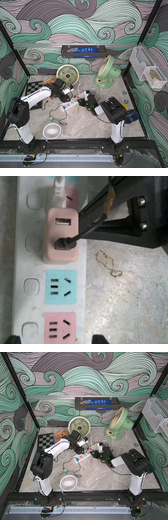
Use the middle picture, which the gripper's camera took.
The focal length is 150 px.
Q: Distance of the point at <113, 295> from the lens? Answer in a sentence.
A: The point at <113, 295> appears at a camera distance of 21.7 centimetres.
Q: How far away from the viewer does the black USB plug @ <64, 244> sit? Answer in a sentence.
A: The camera is separated from the black USB plug @ <64, 244> by 11.2 centimetres.
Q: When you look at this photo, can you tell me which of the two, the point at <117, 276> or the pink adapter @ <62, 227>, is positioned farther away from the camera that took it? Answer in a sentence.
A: In terms of distance to the camera, between the point at <117, 276> and the pink adapter @ <62, 227> the larger belongs to the point at <117, 276>.
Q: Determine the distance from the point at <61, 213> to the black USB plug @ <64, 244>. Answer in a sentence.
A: A string stretched from the point at <61, 213> to the black USB plug @ <64, 244> would measure 2.4 centimetres.
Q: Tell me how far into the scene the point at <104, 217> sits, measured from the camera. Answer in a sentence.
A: Measured from the camera, the point at <104, 217> is 12.9 centimetres away.
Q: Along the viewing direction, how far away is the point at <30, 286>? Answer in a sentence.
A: Looking through the camera, the point at <30, 286> is about 15.3 centimetres away.
